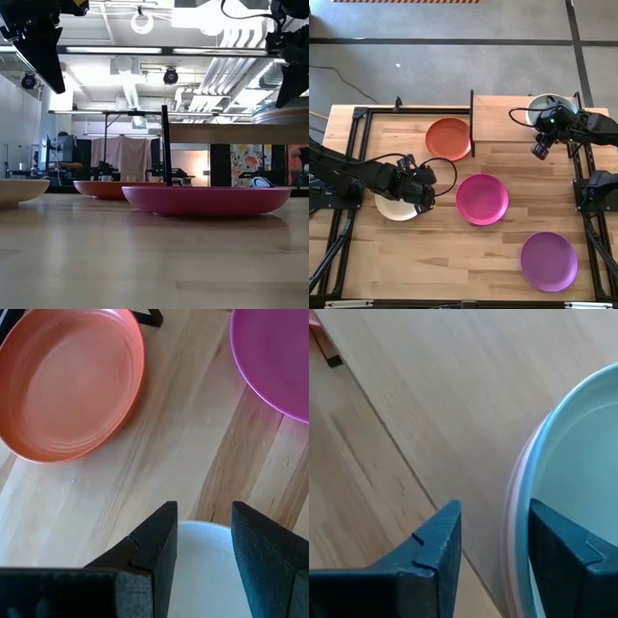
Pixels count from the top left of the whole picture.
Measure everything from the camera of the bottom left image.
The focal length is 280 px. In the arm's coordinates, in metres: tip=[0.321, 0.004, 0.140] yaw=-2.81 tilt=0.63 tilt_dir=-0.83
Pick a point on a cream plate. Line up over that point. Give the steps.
Cream plate: at (202, 565)
Going straight down, the gripper lands at: (241, 522)
Gap right in the picture ~ -0.035 m
Gap up in the picture ~ -0.039 m
Picture right, in the arm's axes = (cos(yaw), sin(yaw)) = (cos(-2.81), sin(-2.81)) = (-0.946, -0.326)
Picture up, in the arm's axes = (-sin(yaw), cos(yaw)) = (0.326, -0.946)
Move = gap right * picture right + gap up * picture up = -0.035 * (-0.946, -0.326) + (-0.039) * (0.326, -0.946) = (0.020, 0.048) m
New position = tip + move = (0.321, 0.004) + (0.020, 0.048) = (0.341, 0.052) m
Length of the move = sqrt(0.020**2 + 0.048**2) = 0.052 m
Lined up to begin with (within 0.02 m)? 0.052 >= 0.02, so no
